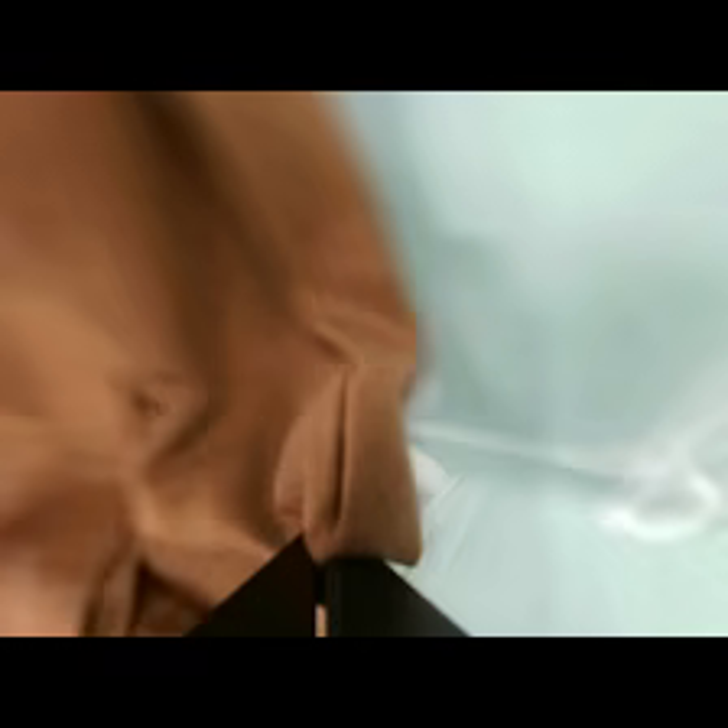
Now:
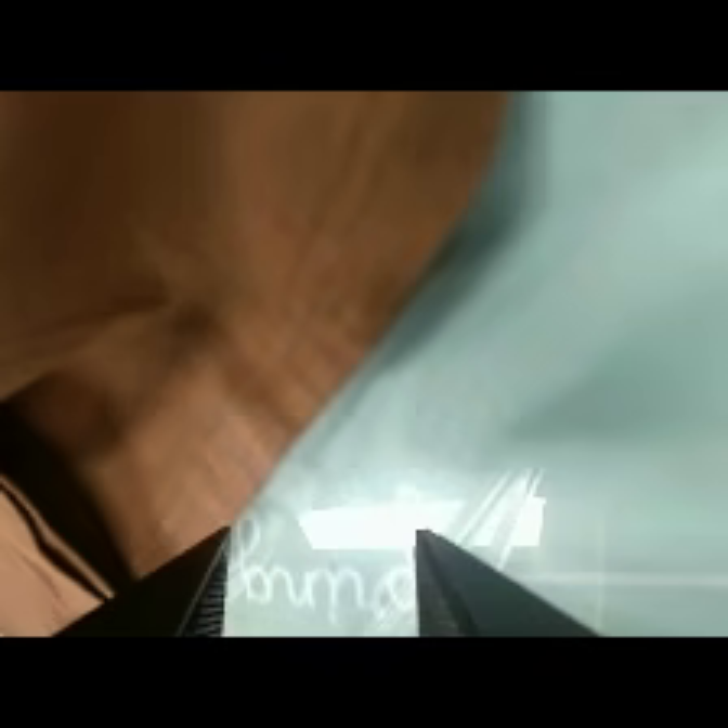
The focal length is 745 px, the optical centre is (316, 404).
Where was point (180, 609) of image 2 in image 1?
on the gripper
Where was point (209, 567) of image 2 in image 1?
on the gripper
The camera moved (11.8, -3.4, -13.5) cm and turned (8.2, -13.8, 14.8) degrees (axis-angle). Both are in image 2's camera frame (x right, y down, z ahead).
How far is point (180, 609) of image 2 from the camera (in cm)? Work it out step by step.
Match in image 1: it moves with the camera, so can't triangulate
Estimated depth ≈ 14.4 cm
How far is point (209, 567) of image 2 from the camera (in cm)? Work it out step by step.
Match in image 1: it moves with the camera, so can't triangulate
Estimated depth ≈ 16.6 cm
